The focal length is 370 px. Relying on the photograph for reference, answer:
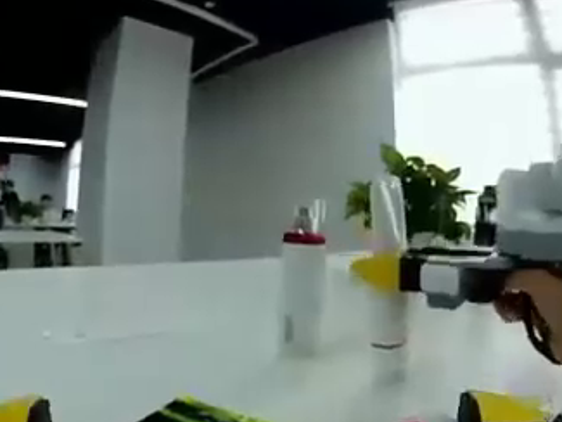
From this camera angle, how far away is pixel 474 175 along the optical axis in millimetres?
2109

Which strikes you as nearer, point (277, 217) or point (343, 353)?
point (343, 353)

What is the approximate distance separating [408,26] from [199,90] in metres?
2.597

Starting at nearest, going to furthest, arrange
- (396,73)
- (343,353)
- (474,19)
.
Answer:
(343,353)
(474,19)
(396,73)

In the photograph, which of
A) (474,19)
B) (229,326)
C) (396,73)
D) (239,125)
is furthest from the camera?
(239,125)

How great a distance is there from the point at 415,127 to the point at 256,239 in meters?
1.729

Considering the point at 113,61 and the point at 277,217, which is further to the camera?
the point at 277,217

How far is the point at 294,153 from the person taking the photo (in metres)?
3.102

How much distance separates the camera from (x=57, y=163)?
4738 millimetres

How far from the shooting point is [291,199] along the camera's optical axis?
310.2 cm

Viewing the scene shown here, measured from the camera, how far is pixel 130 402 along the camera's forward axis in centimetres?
23.2

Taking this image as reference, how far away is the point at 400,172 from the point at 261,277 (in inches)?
19.58

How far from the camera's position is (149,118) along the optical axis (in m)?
2.738

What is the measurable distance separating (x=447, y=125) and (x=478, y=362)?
2235 mm

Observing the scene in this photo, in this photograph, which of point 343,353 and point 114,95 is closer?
point 343,353

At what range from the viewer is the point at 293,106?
3.140m

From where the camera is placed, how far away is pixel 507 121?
1.961m

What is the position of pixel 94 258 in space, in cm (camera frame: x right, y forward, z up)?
(-142.9, 253.4, -35.5)

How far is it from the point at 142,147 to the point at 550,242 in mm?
2846

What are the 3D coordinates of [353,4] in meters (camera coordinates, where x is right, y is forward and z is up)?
(0.647, 2.714, 1.751)

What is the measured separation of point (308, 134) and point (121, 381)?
287.6cm

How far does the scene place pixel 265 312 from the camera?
1.804 ft

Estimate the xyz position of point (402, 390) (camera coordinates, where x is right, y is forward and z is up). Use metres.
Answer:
(0.110, 0.283, -0.154)
